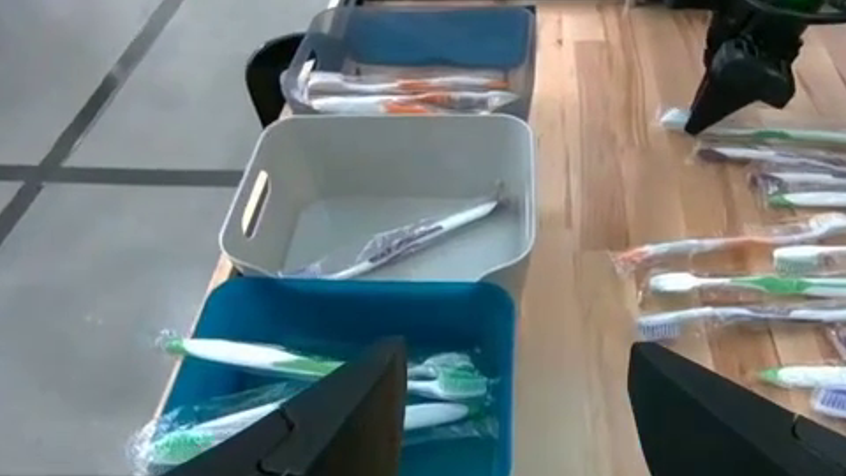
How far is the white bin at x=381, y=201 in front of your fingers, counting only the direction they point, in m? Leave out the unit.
0.367
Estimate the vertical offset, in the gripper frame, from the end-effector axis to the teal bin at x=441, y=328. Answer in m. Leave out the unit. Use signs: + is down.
0.099
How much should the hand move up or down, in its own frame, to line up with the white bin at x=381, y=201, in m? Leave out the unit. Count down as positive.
0.048
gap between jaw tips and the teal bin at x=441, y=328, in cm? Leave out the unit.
25.3
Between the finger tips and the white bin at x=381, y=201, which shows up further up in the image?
the white bin at x=381, y=201
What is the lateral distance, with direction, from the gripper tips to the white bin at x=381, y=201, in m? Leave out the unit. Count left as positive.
0.087
